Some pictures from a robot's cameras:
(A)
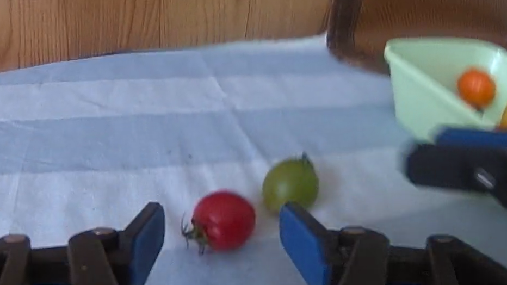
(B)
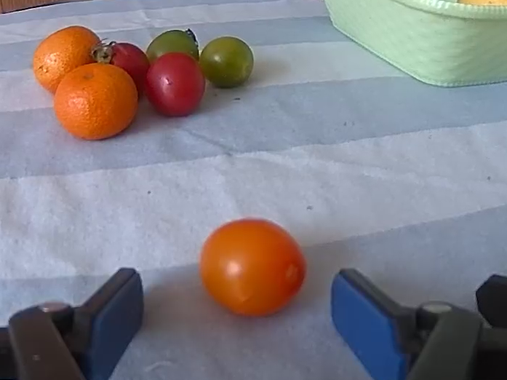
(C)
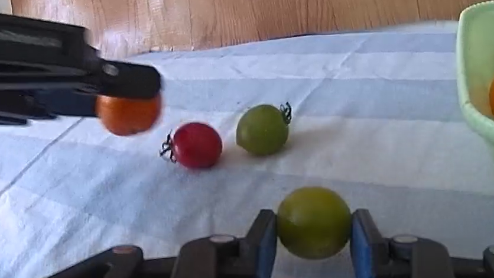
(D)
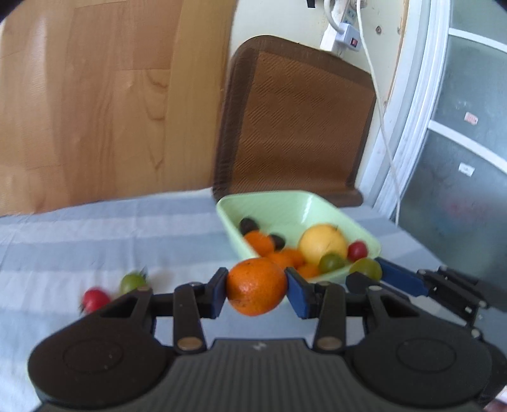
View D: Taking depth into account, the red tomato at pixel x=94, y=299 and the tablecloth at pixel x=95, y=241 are 0.130 meters apart.
